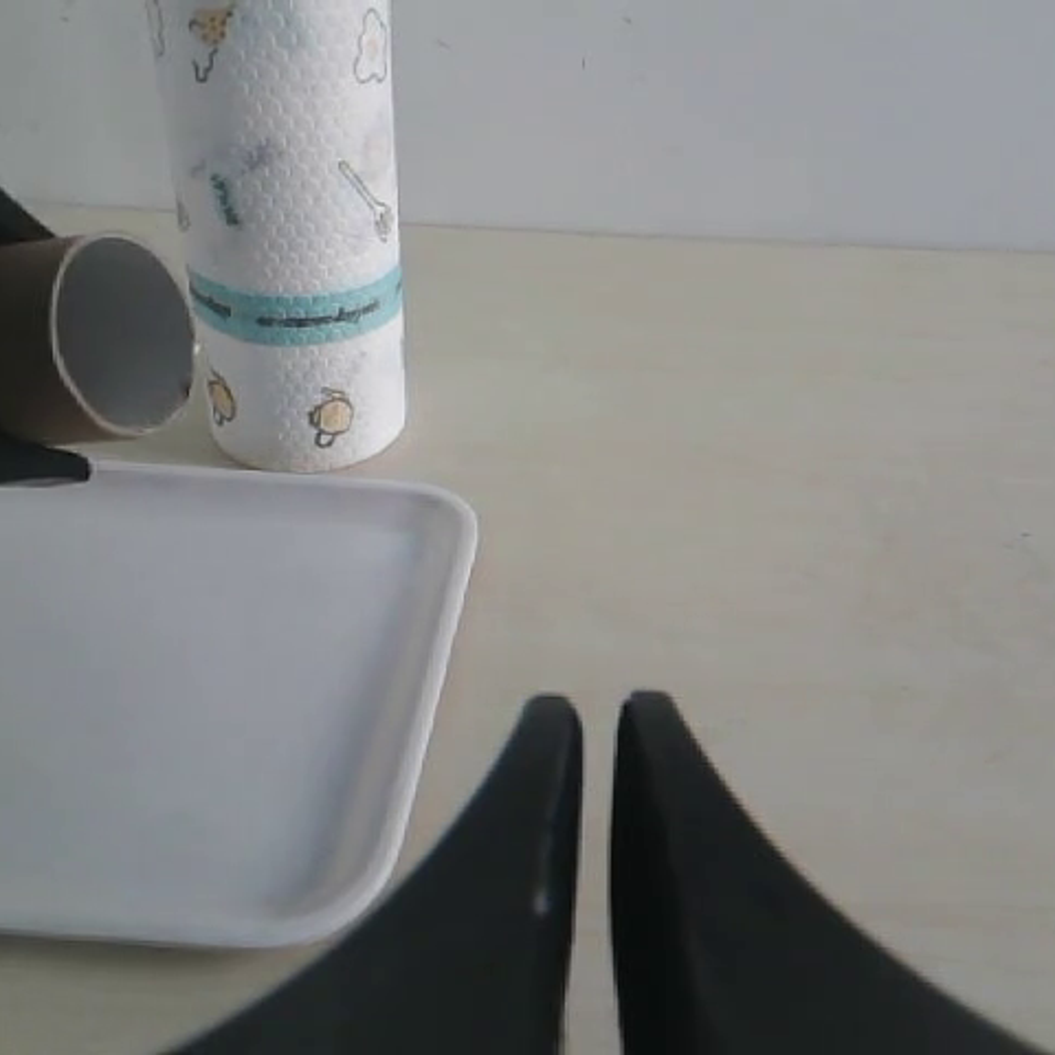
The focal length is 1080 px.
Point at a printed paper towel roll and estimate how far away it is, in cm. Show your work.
Pixel: (273, 86)
Endpoints: (183, 237), (396, 227)
Apparent size = √((396 − 183)² + (237 − 227)²) = 213 px
True size ≈ 7.7 cm
Distance from the camera = focal length × true size / apparent size = 1080 × 7.7 / 213 = 39.0 cm
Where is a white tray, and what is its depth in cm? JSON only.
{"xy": [176, 669], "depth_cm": 35.4}
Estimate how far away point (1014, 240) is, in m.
0.660
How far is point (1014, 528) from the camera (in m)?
0.438
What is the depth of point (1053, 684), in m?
0.367
